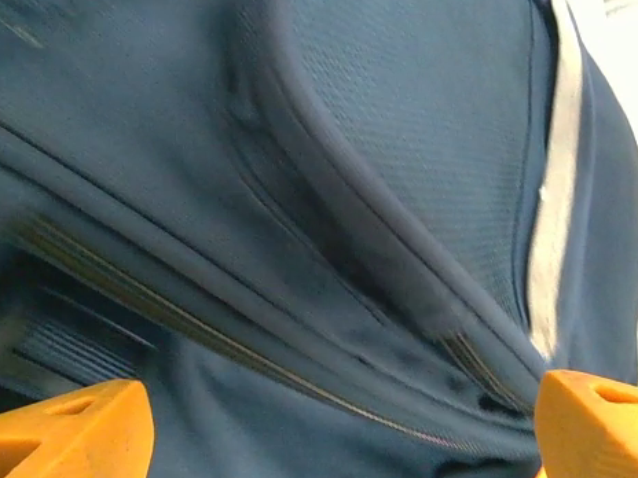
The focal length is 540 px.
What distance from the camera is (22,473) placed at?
0.066m

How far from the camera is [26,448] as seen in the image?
74mm

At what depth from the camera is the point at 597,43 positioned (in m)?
0.664

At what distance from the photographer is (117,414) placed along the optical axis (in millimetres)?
85

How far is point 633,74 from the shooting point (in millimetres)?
720

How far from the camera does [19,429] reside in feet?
0.251

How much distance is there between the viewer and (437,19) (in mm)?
158
